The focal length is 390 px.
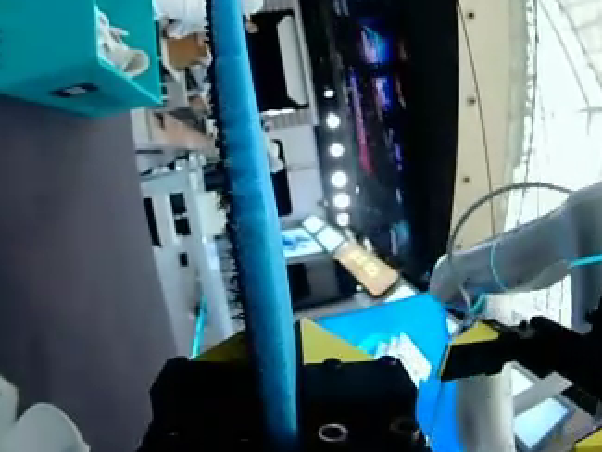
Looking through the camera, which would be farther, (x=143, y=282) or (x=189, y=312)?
(x=189, y=312)

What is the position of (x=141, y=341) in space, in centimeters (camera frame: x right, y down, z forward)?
(-32.4, 24.8, 74.3)

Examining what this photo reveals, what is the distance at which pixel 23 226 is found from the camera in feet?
1.206

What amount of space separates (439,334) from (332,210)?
5228mm

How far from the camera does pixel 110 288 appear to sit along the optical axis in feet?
2.074

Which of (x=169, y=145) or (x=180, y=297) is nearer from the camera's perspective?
(x=169, y=145)

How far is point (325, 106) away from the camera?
641.0cm

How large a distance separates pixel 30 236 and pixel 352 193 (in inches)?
255.23

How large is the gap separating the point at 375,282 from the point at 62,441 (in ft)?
20.508

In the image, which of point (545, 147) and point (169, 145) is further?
point (545, 147)

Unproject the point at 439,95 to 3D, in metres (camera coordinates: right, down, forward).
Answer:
(2.342, -2.114, 5.988)

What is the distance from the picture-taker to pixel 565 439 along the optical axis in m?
2.170

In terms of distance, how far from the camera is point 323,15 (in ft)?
19.402

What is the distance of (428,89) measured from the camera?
602.8 centimetres

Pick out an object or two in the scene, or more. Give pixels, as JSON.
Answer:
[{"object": "insole", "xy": [247, 182]}]

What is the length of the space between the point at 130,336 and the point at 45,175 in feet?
1.221

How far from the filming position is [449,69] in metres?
5.864

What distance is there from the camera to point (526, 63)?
5.100 m
